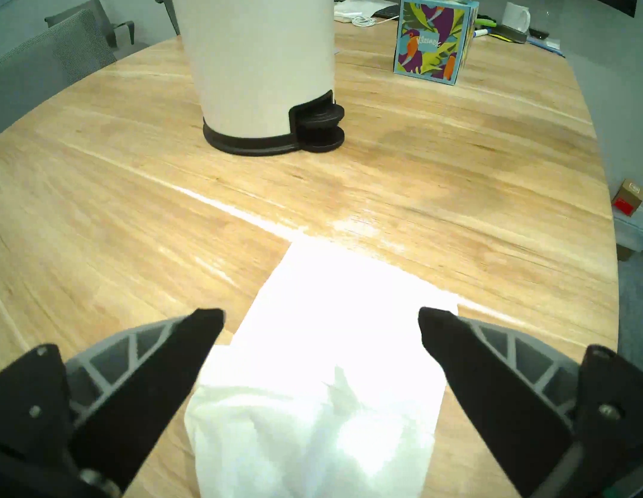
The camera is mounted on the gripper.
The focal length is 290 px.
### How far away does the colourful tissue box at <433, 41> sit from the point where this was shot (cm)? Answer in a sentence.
The range from the camera to the colourful tissue box at <433, 41> is 42.3 centimetres.

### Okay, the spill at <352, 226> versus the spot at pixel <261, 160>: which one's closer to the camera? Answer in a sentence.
Comparing how far the spill at <352, 226> and the spot at pixel <261, 160> are from the camera, the nearer is the spill at <352, 226>.

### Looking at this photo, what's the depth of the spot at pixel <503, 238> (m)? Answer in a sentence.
The camera sees the spot at pixel <503, 238> at a depth of 0.239 metres.

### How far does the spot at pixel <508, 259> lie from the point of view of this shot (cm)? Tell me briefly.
The spot at pixel <508, 259> sits 22.6 centimetres from the camera.

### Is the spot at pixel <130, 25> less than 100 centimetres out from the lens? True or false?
false

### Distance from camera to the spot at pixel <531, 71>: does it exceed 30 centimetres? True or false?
true

